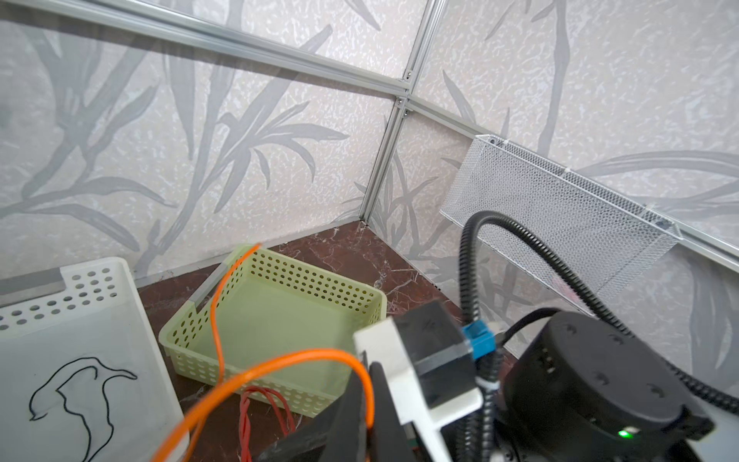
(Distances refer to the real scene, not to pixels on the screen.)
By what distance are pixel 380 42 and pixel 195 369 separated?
673 mm

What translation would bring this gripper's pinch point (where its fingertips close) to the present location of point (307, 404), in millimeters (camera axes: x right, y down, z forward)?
(-82, 171, 259)

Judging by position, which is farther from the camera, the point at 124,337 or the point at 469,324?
the point at 124,337

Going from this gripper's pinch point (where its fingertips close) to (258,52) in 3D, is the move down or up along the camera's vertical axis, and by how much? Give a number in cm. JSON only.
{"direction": "up", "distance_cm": 30.4}

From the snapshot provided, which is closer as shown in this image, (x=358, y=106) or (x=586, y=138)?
(x=586, y=138)

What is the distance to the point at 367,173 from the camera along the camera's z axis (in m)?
0.82

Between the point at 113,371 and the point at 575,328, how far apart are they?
51.7 cm

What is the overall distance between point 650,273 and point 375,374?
2.179 feet

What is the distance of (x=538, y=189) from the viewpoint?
1.683 ft

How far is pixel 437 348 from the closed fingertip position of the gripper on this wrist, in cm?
3.2

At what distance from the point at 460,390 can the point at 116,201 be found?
52.9 cm

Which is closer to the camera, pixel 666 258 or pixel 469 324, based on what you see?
pixel 469 324

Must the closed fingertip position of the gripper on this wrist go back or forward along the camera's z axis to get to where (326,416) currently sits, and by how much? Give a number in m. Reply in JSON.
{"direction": "forward", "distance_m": 0.068}

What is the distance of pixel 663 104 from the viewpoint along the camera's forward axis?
1.426 ft

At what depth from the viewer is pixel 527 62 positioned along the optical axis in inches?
21.33

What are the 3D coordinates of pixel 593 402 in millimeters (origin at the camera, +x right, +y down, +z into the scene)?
(105, 75, 121)

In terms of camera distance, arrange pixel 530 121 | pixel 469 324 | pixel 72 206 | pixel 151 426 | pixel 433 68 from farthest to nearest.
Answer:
1. pixel 433 68
2. pixel 530 121
3. pixel 72 206
4. pixel 151 426
5. pixel 469 324

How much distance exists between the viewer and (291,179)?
0.62m

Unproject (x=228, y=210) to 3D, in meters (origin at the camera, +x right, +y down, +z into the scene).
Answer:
(-0.295, -0.038, 0.544)

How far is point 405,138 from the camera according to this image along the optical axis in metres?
0.76

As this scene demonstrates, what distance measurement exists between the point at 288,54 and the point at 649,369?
52.7 cm

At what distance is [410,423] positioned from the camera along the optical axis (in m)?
0.11

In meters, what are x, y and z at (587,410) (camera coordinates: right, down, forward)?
(0.105, 0.081, 0.124)

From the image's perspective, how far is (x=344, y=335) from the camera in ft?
1.64

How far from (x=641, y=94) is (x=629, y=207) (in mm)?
183

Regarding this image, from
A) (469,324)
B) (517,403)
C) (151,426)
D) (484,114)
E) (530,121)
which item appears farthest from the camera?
(484,114)

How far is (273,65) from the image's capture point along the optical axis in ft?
1.49
